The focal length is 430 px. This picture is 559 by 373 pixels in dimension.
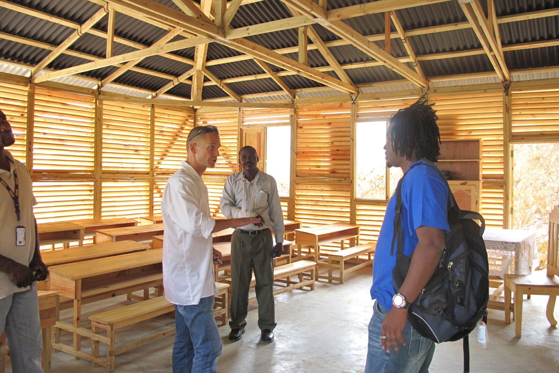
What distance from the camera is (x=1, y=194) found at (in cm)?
239

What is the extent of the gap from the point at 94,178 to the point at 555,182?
1406cm

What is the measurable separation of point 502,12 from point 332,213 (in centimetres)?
480

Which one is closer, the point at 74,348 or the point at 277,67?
the point at 74,348

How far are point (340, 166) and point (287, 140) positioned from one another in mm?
10689

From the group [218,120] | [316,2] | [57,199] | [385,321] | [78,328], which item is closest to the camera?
[385,321]

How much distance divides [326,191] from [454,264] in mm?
7647

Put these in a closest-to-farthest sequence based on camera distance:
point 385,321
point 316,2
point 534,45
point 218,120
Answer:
point 385,321 → point 316,2 → point 534,45 → point 218,120

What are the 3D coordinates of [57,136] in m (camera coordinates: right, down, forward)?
(-4.40, -0.98, 8.52)

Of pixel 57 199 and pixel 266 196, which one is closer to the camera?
pixel 266 196

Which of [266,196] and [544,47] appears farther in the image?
[544,47]

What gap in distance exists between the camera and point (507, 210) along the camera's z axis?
7684 mm

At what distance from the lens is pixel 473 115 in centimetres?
799

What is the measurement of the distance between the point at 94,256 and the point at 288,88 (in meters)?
6.03

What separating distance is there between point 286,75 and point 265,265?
5.89m

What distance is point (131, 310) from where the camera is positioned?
13.3ft

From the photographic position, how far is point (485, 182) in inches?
308

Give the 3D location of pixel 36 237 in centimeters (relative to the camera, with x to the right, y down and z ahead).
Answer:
(-152, 32, 270)

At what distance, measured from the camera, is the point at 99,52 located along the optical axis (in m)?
8.48

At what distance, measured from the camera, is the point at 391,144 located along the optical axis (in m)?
2.04

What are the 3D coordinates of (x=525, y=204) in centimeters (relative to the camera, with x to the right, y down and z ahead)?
(825, 61, 1443)

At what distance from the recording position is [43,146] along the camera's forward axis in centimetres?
830

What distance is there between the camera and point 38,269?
2.56 m
